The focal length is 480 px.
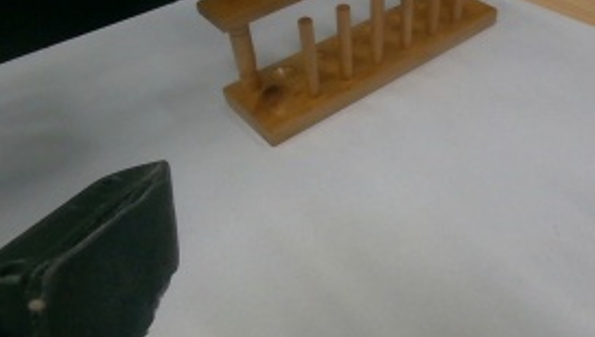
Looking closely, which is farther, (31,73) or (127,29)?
(127,29)

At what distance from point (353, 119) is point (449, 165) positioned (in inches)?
3.12

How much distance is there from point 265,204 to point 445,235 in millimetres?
109

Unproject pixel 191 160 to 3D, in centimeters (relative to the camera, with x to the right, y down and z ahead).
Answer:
(-7.0, -0.6, 33.3)

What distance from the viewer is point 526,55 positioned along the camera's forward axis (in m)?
0.37

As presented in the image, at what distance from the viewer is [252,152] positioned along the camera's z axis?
1.090 feet

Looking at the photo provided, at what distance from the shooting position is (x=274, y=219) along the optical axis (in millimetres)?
288

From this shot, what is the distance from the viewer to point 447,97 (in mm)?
344

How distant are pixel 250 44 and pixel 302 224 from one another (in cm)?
13.0

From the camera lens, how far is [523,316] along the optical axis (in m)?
0.22

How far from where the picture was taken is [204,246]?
0.28 metres

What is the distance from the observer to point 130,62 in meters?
0.43

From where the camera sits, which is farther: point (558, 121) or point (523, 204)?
point (558, 121)

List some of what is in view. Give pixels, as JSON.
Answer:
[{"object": "wooden rack", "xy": [355, 22]}]

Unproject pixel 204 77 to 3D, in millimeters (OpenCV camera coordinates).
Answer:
(-75, -75, 403)

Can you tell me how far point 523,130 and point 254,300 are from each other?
0.21 m

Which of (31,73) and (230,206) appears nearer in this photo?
(230,206)

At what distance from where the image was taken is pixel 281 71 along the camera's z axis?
1.213 ft
